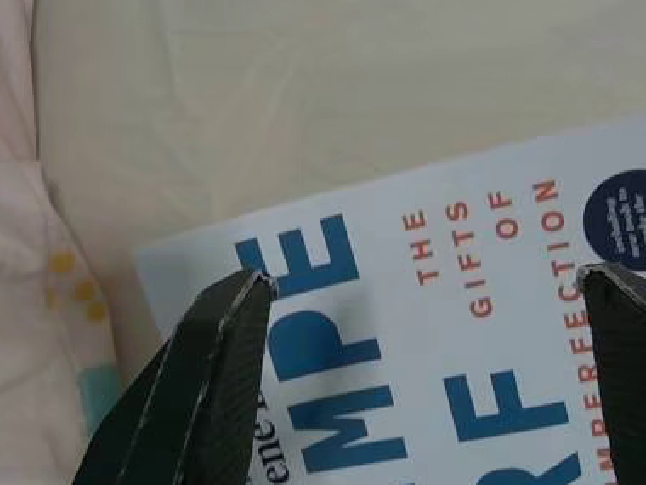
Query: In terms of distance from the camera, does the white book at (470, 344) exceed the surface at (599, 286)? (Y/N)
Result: Y
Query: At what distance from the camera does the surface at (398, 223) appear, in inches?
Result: 10 inches
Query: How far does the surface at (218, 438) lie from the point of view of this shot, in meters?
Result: 0.08 meters
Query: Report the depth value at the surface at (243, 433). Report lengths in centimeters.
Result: 9 centimeters
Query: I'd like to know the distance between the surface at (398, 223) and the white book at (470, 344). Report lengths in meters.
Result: 0.05 meters
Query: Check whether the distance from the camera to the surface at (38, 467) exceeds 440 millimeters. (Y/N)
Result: N
